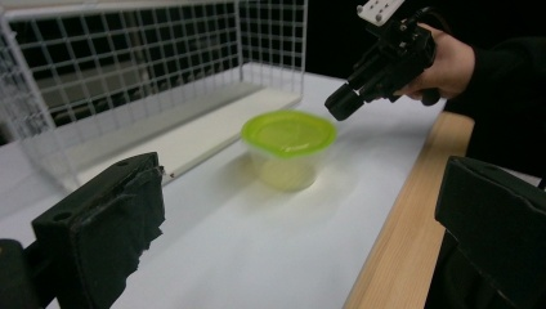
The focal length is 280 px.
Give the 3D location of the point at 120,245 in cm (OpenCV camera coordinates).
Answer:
(-3.7, 2.3, 6.8)

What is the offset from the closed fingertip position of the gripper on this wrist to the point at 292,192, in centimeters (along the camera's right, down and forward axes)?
(1.3, 3.7, 20.5)

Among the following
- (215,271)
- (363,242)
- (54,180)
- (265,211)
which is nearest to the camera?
(215,271)

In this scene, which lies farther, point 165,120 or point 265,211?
point 165,120

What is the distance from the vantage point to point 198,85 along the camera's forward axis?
585 millimetres

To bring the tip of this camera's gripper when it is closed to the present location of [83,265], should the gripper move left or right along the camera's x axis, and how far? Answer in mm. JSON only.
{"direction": "left", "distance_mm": 49}

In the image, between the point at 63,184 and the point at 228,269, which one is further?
the point at 63,184

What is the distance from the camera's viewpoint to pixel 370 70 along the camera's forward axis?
357 mm

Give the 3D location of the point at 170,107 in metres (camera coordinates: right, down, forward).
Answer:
(-0.178, -0.082, 0.489)

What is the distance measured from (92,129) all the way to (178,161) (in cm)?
18.5

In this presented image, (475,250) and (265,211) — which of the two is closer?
(475,250)

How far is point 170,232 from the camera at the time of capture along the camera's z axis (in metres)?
0.266

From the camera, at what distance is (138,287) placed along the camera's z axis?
21.7 centimetres

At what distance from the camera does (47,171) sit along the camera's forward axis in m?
0.329

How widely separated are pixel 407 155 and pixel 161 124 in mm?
366

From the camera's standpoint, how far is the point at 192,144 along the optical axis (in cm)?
38.2

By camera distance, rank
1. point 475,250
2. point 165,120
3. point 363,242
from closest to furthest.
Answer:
point 475,250 < point 363,242 < point 165,120

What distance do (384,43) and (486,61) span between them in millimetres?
122

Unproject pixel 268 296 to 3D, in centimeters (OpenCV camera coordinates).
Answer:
(-0.2, 10.9, 21.3)

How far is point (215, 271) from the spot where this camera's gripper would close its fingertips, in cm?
16.0

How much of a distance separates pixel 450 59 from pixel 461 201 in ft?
1.043

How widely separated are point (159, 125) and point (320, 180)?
263 millimetres

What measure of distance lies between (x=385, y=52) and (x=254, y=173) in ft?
0.710

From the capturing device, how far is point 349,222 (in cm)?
27.9

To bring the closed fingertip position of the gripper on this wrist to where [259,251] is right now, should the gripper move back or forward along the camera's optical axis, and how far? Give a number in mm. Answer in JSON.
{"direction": "forward", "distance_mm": 135}

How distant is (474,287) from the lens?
0.220 meters

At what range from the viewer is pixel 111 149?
0.370 meters
